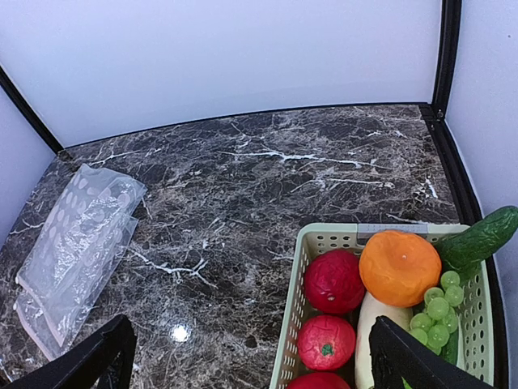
Prompt: Does the end effector have to travel left to line up with the basket @ <319, 238>? Reply YES or NO.
Response: NO

Prompt: In this picture, how far from the camera is the basket @ <319, 238>? Tell me briefly.
Response: Roughly 30.3 cm.

